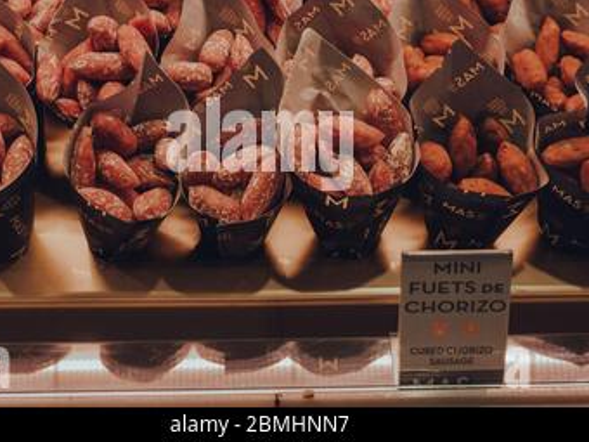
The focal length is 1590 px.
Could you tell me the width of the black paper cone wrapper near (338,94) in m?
0.10
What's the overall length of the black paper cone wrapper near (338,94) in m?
0.19
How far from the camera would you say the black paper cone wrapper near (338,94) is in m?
1.32
